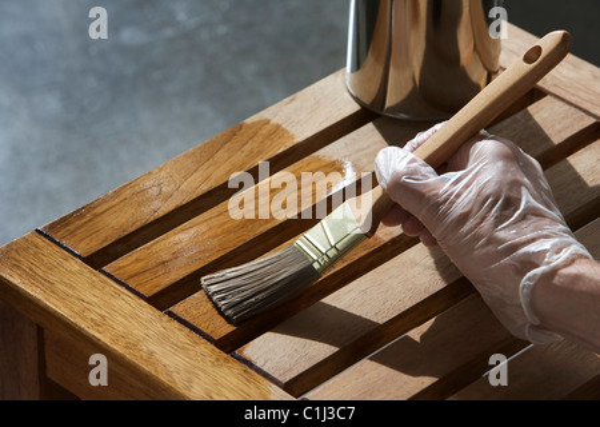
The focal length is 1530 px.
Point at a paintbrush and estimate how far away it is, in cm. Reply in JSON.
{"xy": [356, 223], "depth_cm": 79.6}
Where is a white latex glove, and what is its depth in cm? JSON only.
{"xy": [483, 220], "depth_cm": 77.3}
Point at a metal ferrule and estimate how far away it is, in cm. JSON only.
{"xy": [331, 238], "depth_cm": 79.5}
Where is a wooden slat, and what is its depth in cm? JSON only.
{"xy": [207, 172], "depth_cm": 87.7}
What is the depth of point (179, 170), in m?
0.881
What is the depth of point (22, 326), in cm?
83.9
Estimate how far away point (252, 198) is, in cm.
86.0
